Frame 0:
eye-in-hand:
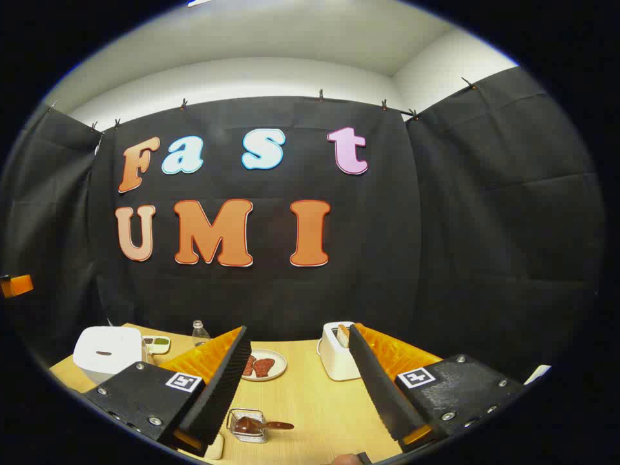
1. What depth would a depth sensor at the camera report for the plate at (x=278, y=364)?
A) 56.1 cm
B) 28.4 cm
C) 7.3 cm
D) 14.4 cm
A
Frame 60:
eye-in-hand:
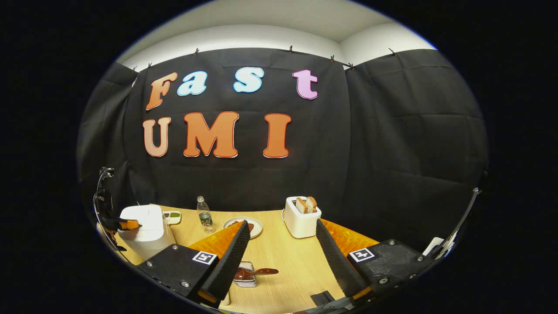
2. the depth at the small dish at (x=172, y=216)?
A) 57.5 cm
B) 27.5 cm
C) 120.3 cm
A
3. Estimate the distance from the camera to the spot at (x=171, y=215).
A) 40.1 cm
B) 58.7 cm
B
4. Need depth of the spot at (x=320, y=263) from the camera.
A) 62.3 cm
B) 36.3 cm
B
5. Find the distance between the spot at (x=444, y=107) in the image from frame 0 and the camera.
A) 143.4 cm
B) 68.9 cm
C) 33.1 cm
B
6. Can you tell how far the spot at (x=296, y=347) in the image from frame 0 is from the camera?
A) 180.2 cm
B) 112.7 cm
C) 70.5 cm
C
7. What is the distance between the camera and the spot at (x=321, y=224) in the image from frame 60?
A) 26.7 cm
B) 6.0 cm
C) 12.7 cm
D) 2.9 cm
C
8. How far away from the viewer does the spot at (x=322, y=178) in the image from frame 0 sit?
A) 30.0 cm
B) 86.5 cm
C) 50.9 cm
B
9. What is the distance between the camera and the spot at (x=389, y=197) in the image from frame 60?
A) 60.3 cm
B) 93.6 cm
A
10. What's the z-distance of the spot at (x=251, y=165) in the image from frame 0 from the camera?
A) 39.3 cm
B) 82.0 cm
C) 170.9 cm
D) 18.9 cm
B
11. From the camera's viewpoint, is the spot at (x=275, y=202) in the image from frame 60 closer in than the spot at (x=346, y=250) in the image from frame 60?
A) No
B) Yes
A
